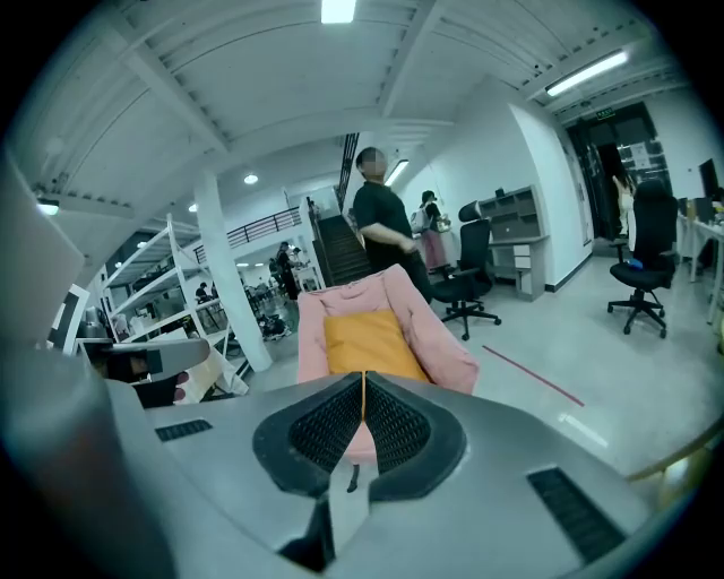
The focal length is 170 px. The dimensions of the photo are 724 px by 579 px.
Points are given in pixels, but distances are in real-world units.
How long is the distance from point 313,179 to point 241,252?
4510mm

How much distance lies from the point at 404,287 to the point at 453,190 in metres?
2.817

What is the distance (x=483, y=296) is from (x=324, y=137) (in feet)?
9.825

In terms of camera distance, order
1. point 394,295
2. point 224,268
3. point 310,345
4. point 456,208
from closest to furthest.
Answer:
point 310,345
point 394,295
point 224,268
point 456,208

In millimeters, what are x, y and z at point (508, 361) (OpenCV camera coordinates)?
(1066, 528, 969)

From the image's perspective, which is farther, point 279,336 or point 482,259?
point 279,336

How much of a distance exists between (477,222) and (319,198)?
779.2 cm

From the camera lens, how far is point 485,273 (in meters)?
1.306

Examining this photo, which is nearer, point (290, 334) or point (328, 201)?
point (290, 334)

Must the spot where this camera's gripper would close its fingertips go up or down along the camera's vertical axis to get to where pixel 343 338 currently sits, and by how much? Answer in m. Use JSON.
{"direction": "down", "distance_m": 0.151}

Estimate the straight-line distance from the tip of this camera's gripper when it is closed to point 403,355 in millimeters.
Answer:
590

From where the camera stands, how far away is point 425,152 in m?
2.759

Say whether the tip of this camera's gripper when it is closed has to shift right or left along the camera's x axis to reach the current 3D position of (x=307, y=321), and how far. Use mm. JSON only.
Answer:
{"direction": "left", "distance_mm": 267}

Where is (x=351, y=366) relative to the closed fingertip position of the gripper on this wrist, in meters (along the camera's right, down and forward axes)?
(-0.032, 0.224, 0.468)

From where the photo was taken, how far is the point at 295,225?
21.628 feet

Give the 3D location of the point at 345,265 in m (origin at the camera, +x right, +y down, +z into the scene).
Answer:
(-0.447, -0.639, 4.541)

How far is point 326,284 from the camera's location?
378.1cm

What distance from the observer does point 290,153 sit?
5.038 metres

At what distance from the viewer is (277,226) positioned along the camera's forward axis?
21.612 ft

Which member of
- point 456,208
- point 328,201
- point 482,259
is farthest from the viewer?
point 328,201

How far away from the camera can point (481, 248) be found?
1.332m

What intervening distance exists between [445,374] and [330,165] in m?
8.230

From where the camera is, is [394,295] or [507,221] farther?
[507,221]

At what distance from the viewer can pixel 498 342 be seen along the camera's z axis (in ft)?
3.943

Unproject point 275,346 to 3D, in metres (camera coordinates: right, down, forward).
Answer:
(-1.116, 0.742, 2.007)

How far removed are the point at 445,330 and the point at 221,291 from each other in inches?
86.08

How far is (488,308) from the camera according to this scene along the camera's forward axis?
5.802 ft
